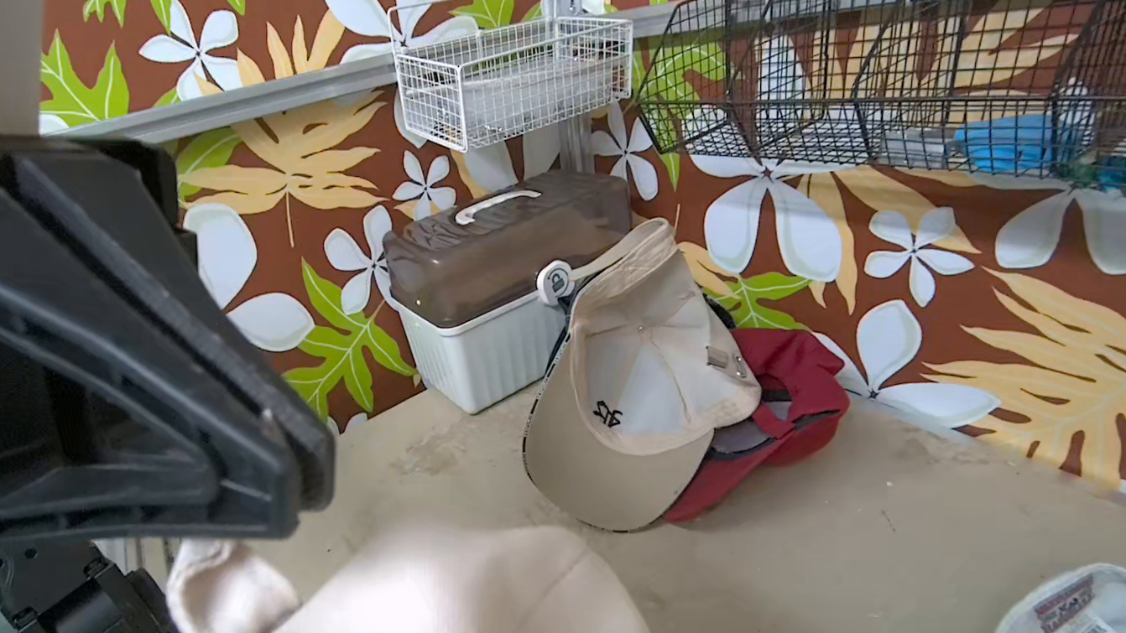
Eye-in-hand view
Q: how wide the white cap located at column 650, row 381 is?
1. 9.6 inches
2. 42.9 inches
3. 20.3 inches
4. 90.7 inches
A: 1
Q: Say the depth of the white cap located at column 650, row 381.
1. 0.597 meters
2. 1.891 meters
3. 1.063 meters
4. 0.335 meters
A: 1
